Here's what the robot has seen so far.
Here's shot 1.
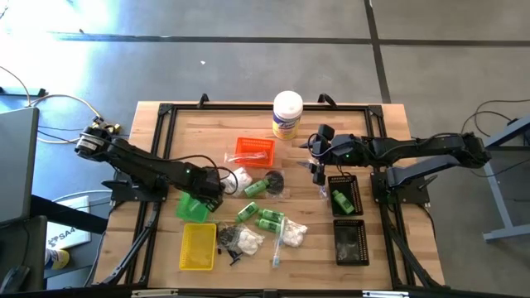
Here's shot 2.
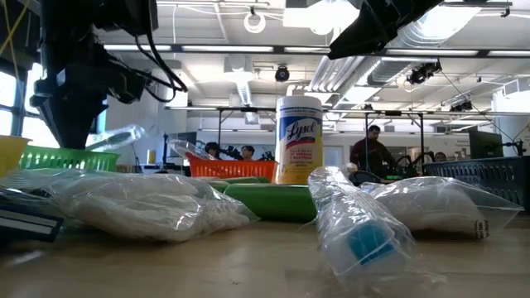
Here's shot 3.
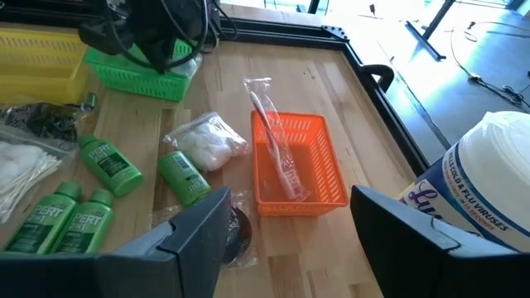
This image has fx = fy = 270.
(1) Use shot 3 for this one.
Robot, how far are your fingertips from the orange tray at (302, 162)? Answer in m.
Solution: 0.306 m
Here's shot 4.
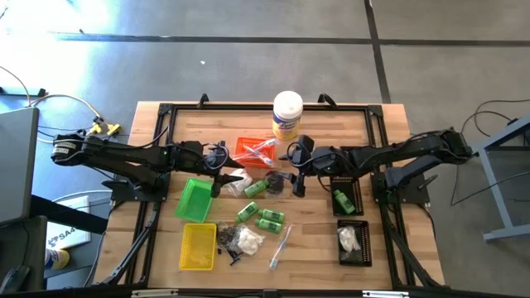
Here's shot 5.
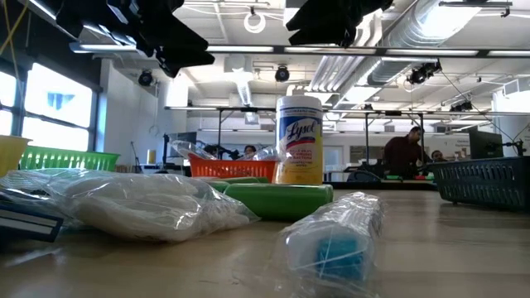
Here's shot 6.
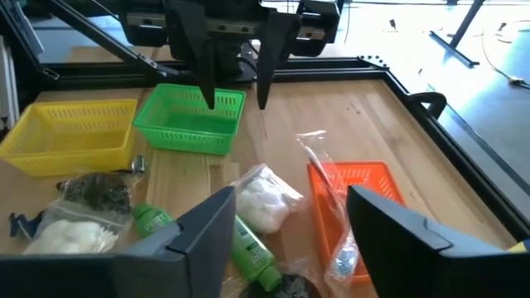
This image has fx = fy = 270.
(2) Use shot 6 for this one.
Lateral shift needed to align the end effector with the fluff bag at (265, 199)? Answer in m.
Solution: left by 0.017 m
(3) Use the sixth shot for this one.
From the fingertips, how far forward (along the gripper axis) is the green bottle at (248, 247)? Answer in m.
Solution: 0.145 m
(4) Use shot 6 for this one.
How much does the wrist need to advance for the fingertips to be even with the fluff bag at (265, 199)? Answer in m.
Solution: 0.208 m
